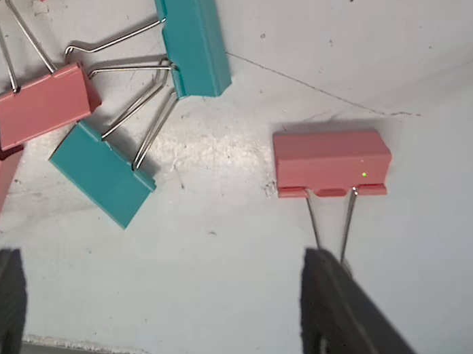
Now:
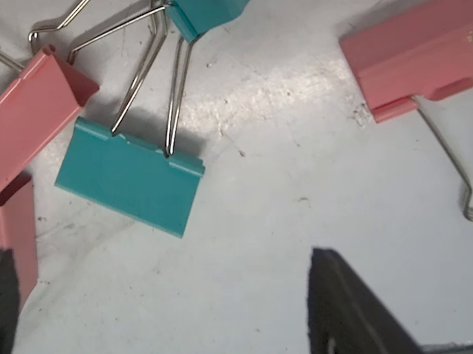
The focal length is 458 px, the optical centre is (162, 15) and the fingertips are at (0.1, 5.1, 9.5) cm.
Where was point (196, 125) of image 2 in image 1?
[158, 155]
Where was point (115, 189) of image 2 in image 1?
[89, 178]
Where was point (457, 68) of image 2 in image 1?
[339, 180]
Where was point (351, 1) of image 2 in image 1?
[288, 112]
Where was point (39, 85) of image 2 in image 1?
[63, 85]
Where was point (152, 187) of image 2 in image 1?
[115, 186]
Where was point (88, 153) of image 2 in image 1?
[78, 146]
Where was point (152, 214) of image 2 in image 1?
[109, 205]
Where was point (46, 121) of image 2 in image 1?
[60, 113]
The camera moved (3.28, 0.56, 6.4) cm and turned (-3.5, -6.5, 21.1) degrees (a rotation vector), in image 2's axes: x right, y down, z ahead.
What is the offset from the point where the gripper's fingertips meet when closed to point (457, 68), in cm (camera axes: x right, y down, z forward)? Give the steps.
In image 1: (339, 180)
Lens distortion: small, but non-square pixels can throw off triangulation
Depth ~ 14.0 cm
Right of the camera = (x - centre x) * depth / focal length = (457 - 162) * 14.0 / 458 = 9.0 cm
Down from the camera = (y - centre y) * depth / focal length = (68 - 15) * 14.0 / 458 = 1.6 cm
Offset = (right, down, depth) - fingertips = (9.0, 1.6, 14.0) - (0.1, 5.1, 9.5) = (8.9, -3.5, 4.5) cm
Between the fingers? no
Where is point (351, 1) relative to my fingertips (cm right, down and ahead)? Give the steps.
In image 1: (288, 112)
Lens distortion: small, but non-square pixels can throw off triangulation
Depth ~ 14.9 cm
Right of the camera = (x - centre x) * depth / focal length = (351 - 162) * 14.9 / 458 = 6.1 cm
Down from the camera = (y - centre y) * depth / focal length = (1 - 15) * 14.9 / 458 = -0.5 cm
Offset = (right, down, depth) - fingertips = (6.1, -0.5, 14.9) - (0.1, 5.1, 9.5) = (6.0, -5.6, 5.4) cm
Between the fingers? no
